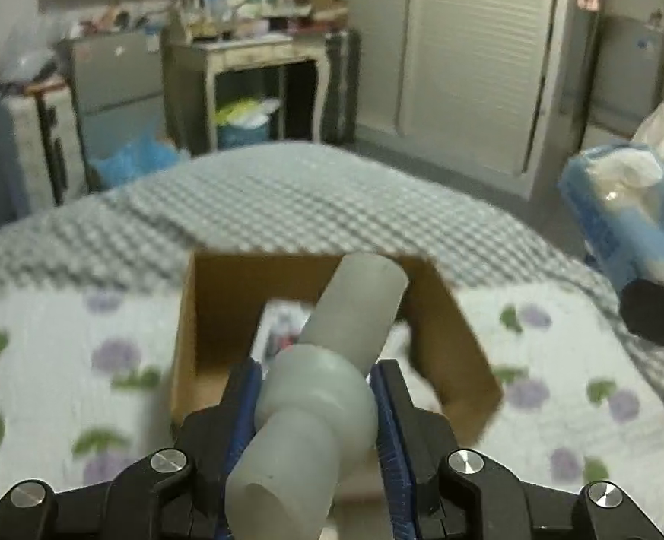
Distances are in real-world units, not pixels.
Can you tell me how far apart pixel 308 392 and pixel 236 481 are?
0.03 m

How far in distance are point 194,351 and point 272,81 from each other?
7.887 ft

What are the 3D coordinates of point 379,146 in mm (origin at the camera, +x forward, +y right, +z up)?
(2747, 291, 739)

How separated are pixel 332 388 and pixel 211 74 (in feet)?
6.75

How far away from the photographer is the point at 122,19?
5.283 ft

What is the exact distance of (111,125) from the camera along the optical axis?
1.68 meters

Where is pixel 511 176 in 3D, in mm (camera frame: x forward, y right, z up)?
(2306, 944, 485)

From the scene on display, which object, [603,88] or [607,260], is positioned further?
[603,88]

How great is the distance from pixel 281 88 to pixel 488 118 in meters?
1.18

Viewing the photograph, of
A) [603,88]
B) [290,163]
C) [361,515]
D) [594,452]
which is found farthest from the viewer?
[603,88]

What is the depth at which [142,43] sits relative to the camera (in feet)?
5.39

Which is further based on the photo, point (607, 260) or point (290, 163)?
point (290, 163)

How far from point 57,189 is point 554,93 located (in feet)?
7.38

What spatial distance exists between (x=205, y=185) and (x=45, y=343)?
0.37 metres

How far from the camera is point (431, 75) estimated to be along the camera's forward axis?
2387mm

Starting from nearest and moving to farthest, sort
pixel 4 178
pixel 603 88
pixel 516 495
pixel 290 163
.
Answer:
pixel 516 495
pixel 290 163
pixel 4 178
pixel 603 88

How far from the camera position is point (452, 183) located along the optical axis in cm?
237.0

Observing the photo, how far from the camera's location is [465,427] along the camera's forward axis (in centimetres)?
29.3

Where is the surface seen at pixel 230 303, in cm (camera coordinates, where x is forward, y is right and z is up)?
(41.7, -9.1, -3.0)

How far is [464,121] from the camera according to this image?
2.38 metres

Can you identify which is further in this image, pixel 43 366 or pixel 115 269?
pixel 115 269

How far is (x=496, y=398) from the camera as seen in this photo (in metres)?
0.29

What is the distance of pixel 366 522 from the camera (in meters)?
0.32
